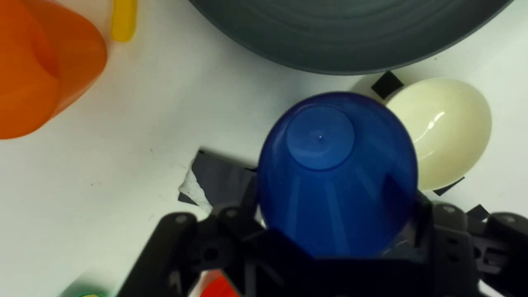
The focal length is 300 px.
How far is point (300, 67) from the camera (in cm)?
18.9
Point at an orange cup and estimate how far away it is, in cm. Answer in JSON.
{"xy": [52, 42], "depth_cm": 13.6}
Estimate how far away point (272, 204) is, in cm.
15.1
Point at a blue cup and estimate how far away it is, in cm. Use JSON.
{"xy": [338, 182], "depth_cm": 15.6}
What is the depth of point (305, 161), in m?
0.16
